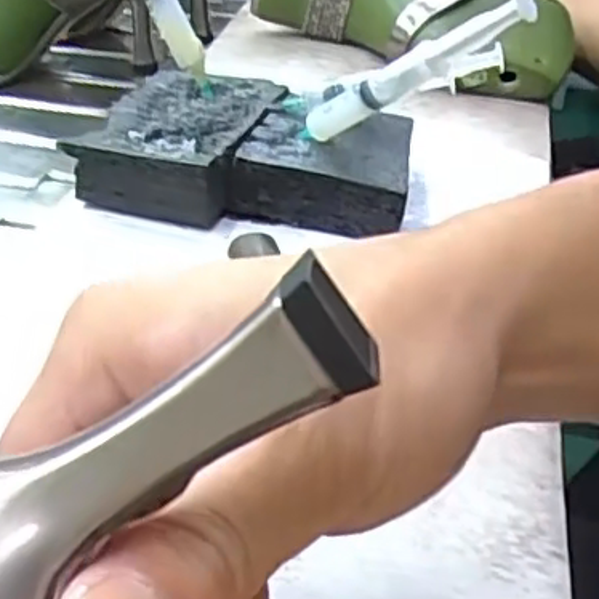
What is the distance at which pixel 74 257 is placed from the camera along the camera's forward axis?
0.483m

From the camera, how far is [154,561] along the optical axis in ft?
0.511

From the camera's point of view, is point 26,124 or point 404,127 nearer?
point 404,127

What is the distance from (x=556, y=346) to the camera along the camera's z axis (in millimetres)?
227

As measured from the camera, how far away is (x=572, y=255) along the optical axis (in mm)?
221

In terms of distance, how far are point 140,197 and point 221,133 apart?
0.189 feet

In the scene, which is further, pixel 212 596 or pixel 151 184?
pixel 151 184

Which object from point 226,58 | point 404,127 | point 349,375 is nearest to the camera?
point 349,375

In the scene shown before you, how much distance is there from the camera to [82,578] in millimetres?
150

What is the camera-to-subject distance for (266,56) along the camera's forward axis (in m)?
0.690

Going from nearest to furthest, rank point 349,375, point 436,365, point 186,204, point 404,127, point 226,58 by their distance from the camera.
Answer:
point 349,375 → point 436,365 → point 186,204 → point 404,127 → point 226,58

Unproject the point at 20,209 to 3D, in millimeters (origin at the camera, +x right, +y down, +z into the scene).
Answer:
(-178, -58, 590)

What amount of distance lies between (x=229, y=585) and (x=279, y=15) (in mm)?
615

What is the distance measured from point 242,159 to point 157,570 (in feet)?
1.076

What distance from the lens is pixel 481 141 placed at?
58.3cm

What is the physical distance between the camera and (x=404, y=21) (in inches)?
25.67

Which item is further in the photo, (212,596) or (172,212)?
(172,212)

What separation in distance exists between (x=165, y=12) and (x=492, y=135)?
0.219 meters

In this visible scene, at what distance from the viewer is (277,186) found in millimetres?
464

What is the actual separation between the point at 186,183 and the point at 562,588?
249mm

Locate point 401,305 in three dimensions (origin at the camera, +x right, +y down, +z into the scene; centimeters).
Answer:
(2.1, 0.1, 19.5)

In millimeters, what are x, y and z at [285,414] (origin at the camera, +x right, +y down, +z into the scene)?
(-2, 18, 150)

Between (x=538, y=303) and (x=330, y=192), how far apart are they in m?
0.252
